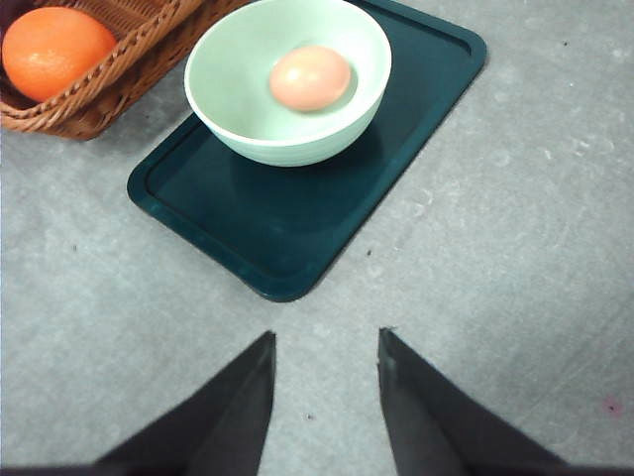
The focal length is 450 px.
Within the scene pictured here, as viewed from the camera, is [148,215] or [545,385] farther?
[148,215]

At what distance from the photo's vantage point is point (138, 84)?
36.0 centimetres

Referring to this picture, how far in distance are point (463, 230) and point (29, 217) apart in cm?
31.1

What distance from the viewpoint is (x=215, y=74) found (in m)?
0.314

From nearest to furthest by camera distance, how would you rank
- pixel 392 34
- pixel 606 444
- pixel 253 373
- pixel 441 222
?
1. pixel 253 373
2. pixel 606 444
3. pixel 441 222
4. pixel 392 34

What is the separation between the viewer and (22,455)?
25.6cm

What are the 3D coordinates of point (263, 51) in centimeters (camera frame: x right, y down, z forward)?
(-4.7, -13.9, 33.7)

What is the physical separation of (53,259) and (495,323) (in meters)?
0.296

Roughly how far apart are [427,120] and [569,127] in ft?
0.330

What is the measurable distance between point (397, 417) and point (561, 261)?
8.86 inches

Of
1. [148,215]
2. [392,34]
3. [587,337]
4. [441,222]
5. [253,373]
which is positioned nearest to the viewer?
[253,373]

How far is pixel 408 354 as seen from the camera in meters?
0.108

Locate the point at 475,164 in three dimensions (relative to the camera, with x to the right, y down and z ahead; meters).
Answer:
(0.106, -0.051, 0.318)

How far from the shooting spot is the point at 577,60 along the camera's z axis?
0.351 metres

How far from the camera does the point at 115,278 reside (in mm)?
303

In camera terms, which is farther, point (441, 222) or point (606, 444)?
point (441, 222)

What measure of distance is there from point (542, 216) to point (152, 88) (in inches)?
12.61

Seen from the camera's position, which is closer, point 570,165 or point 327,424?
point 327,424

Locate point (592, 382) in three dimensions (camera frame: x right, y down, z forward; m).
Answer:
(0.148, 0.081, 0.249)

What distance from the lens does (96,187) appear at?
33.8 cm

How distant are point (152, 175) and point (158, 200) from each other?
2.7 cm

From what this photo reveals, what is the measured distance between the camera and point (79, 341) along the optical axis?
285 millimetres

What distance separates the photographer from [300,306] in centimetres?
28.3
